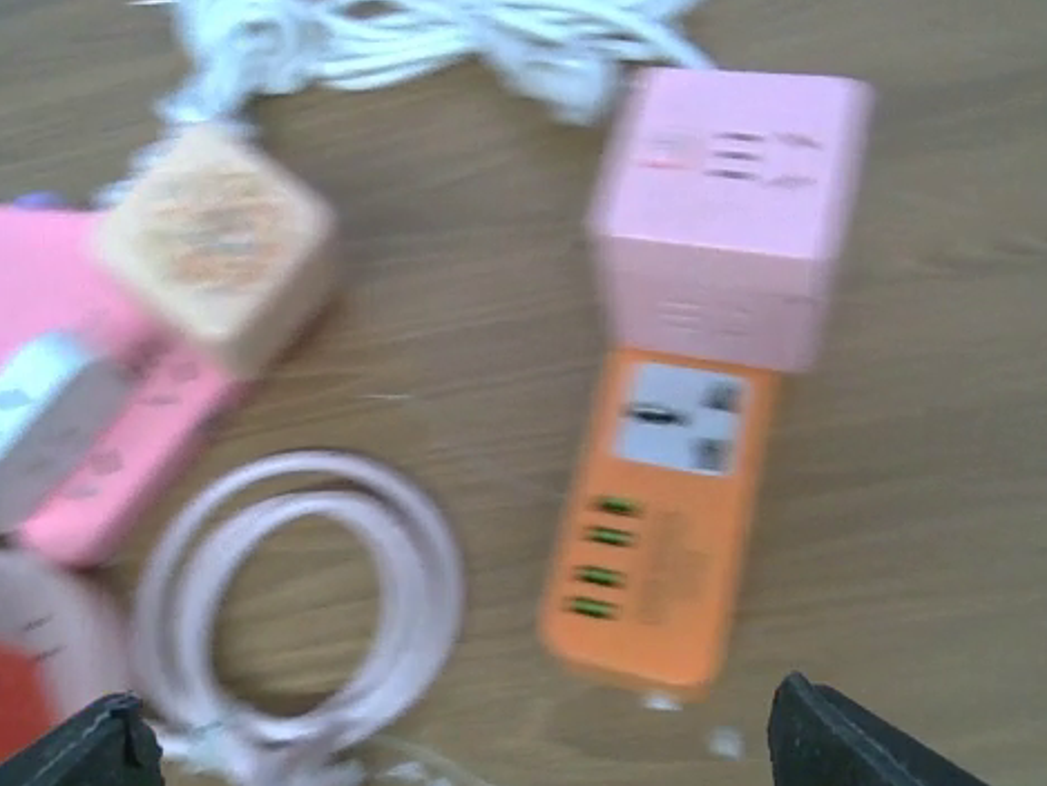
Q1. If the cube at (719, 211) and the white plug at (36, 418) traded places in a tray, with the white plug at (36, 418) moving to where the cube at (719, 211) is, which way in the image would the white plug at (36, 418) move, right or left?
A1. Right

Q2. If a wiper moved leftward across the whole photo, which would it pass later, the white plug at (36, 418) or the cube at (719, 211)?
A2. The white plug

